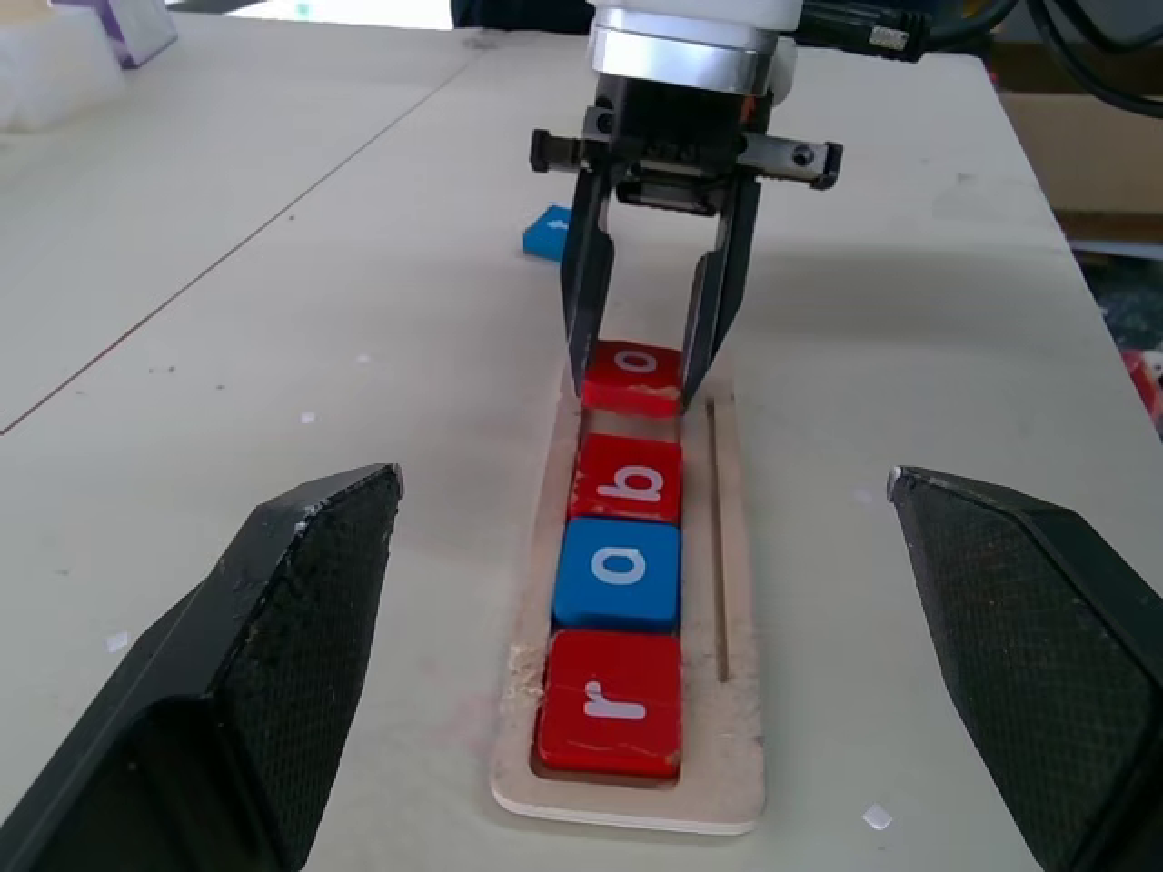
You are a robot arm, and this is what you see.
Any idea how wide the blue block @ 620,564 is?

about 3.1 cm

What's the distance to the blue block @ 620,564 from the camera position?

about 18.6 cm

